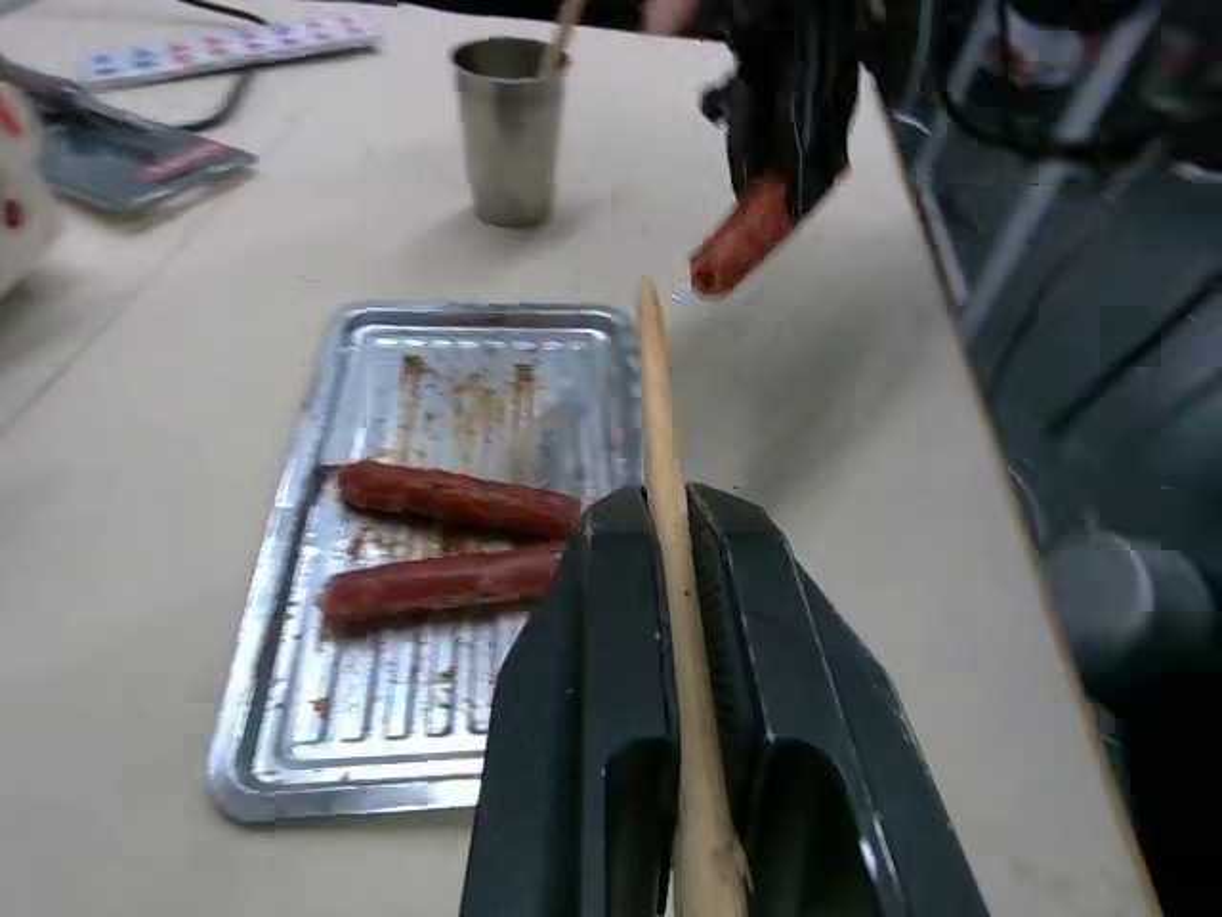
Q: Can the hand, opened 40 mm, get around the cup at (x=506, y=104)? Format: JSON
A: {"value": false}
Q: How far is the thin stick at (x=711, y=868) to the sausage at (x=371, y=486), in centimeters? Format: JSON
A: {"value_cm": 23.6}
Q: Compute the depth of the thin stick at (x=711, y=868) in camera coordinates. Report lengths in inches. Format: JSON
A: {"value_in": 2.4}
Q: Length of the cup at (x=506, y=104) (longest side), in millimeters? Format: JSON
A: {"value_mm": 113}
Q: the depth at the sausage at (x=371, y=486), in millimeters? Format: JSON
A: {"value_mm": 276}
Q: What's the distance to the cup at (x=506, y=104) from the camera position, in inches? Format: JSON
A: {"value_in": 15.8}
